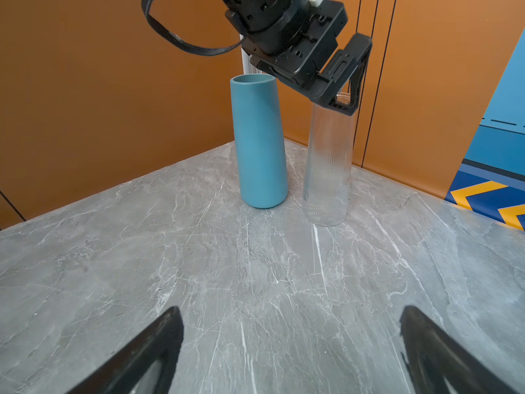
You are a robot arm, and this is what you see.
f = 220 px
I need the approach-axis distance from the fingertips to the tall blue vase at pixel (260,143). 29.7 cm
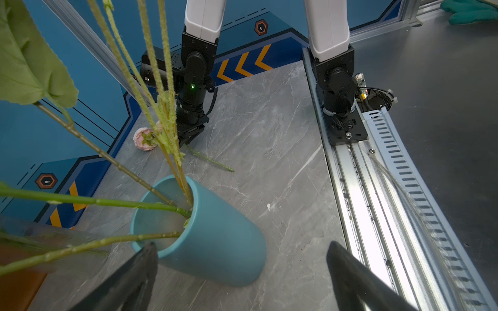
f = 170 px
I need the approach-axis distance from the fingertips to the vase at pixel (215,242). 5.3 cm
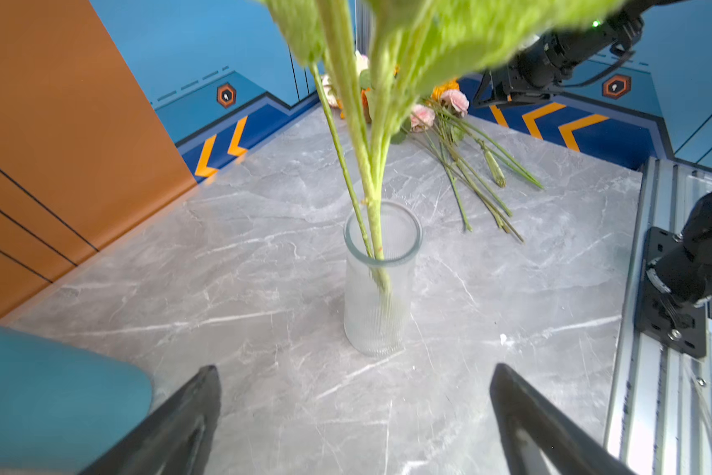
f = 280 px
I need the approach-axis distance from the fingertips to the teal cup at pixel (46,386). 9.1 cm
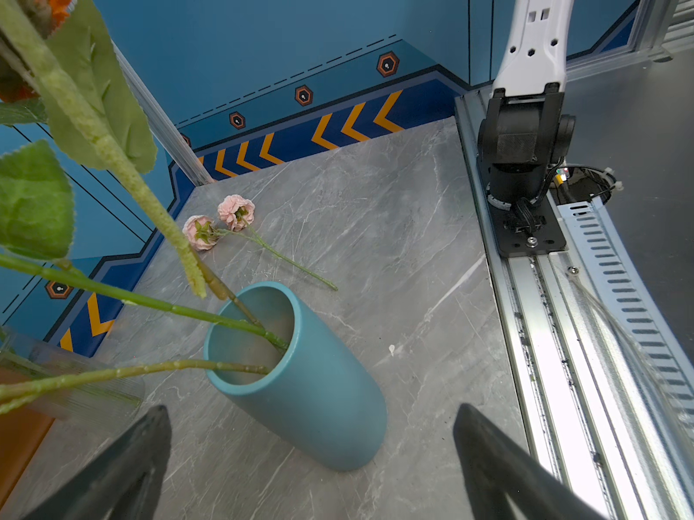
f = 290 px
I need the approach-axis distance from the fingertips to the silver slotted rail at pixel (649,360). 13.3 cm
